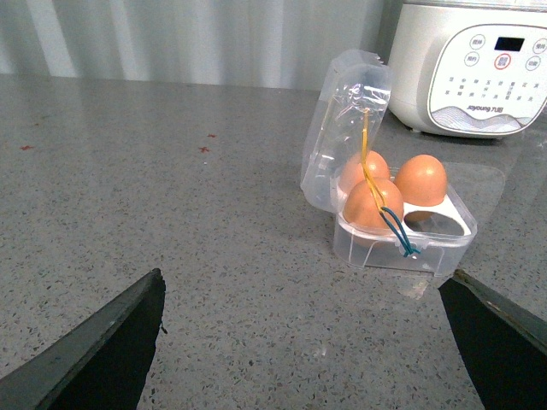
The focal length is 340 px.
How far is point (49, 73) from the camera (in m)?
0.708
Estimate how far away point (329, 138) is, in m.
0.215
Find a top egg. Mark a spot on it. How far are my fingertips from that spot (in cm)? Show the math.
Where the fingertips would meet: pixel (302, 281), depth ≈ 10.2 cm
Top egg: pixel (420, 179), depth ≈ 26.7 cm
Ahead = object depth − fingertip depth = 26.7 − 10.2 = 16.5 cm
Right of the fingertips ≈ 10.7 cm
Down from the fingertips ≈ -4.5 cm
Straight-line distance = √(ahead² + right² + down²) = √(16.5² + 10.7² + (-4.5)²) = 20.2 cm
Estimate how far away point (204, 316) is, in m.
0.206
